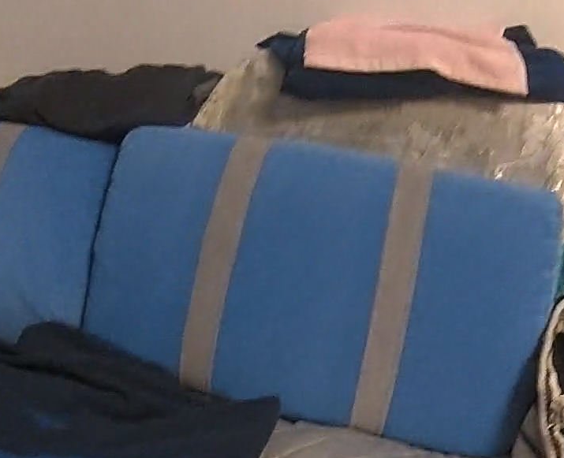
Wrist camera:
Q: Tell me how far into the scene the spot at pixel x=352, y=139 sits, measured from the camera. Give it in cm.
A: The depth is 80.1 cm.
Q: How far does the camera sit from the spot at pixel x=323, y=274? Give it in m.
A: Looks like 0.678 m.
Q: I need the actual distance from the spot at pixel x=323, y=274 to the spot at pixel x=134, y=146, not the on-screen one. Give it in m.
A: Straight line: 0.310 m.
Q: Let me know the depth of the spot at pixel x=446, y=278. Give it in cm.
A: I'd estimate 65.1 cm.
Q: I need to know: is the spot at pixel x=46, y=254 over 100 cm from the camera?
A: No.
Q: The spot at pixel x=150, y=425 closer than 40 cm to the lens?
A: No.
